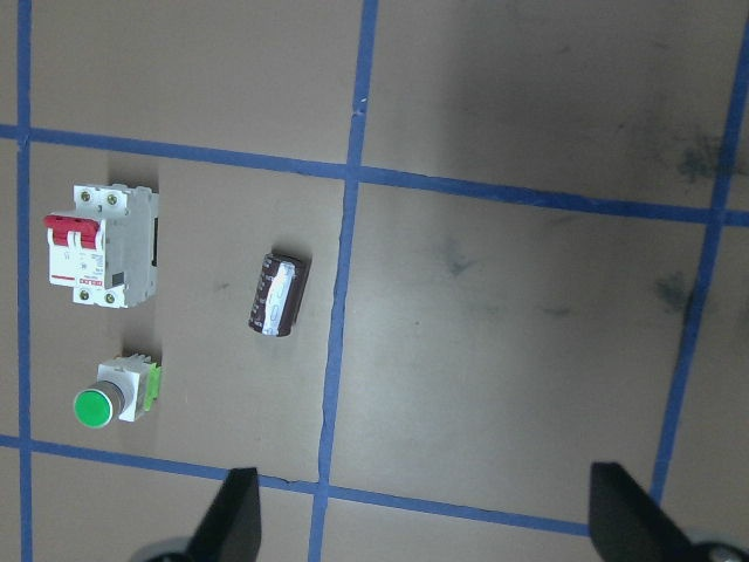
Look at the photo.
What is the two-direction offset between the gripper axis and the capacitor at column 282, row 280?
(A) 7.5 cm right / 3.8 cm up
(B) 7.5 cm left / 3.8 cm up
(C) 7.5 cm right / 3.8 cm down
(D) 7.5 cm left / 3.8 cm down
(B) 7.5 cm left / 3.8 cm up
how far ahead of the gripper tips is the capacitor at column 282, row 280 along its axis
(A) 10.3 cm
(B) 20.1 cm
(B) 20.1 cm
